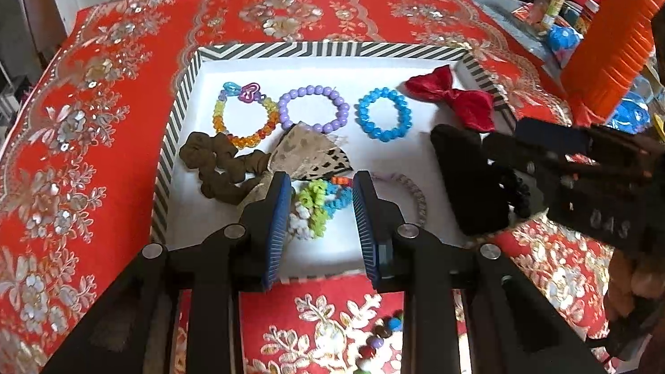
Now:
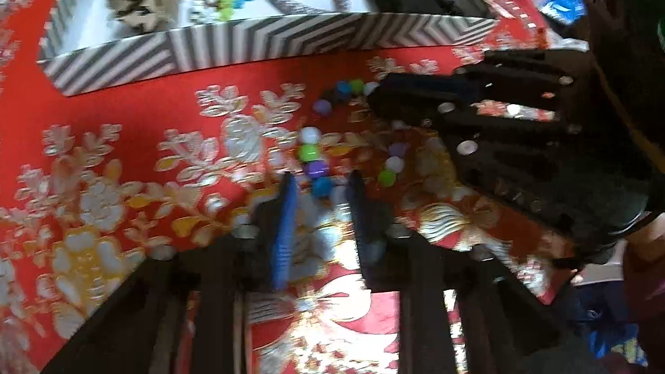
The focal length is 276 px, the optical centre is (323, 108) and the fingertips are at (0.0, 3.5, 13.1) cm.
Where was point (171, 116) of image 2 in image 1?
[274, 317]
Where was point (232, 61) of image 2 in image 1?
[324, 276]
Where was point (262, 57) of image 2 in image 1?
[349, 277]
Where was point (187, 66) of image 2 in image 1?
[288, 279]
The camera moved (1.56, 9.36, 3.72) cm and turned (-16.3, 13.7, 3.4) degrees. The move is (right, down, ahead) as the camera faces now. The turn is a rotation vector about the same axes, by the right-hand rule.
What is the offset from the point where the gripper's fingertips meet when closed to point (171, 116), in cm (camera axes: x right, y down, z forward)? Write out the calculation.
Match in image 1: (274, 317)
Lens distortion: too large to triangulate
Depth by eye: about 12.9 cm
Right of the camera: about -8.0 cm
Down from the camera: about 0.4 cm
Offset = (right, down, depth) - fingertips = (-8.0, 0.4, 12.9) - (0.0, 3.5, 13.1) = (-8.0, -3.1, -0.2) cm
Would the fingertips close on that exact spot? no
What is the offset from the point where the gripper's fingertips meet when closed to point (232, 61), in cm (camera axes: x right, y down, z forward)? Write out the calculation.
Match in image 1: (324, 276)
Lens distortion: too large to triangulate
Depth by eye: about 14.4 cm
Right of the camera: about -5.0 cm
Down from the camera: about -2.6 cm
Offset = (right, down, depth) - fingertips = (-5.0, -2.6, 14.4) - (0.0, 3.5, 13.1) = (-5.0, -6.1, 1.3) cm
Would the fingertips close on that exact spot? no
